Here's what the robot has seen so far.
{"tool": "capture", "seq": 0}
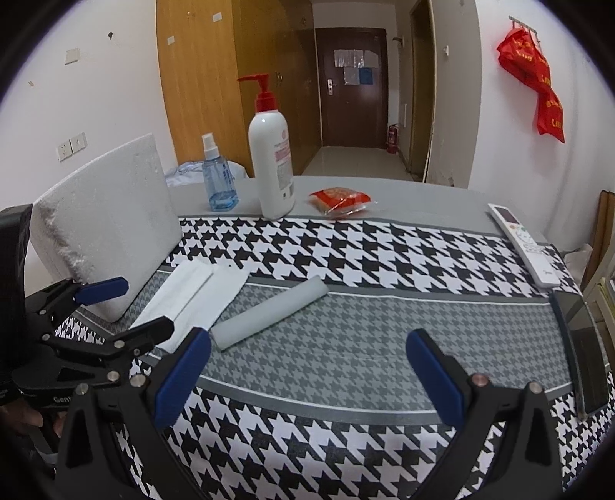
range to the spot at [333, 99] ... 115.5 inches
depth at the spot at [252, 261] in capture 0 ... 10.1 inches
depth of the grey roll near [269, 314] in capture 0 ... 7.4 inches
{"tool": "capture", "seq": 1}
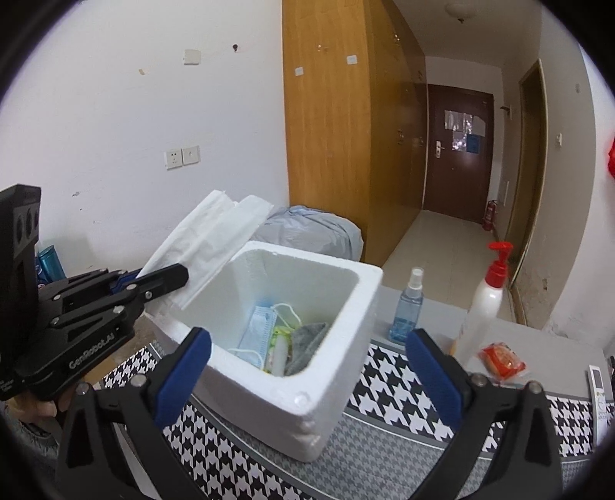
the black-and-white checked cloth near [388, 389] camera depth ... 10.6 inches
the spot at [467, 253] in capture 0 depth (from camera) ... 9.5 inches
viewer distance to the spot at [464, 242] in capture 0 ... 10.1 inches
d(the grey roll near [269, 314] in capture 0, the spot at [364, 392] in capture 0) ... 3.8 inches
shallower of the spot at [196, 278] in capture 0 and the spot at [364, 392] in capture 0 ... the spot at [364, 392] in capture 0
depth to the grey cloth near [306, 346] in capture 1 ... 10.2 inches
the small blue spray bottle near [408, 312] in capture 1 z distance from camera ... 12.2 inches
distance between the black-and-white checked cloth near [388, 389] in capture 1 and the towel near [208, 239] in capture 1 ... 11.1 inches
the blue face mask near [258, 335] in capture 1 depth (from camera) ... 11.5 inches
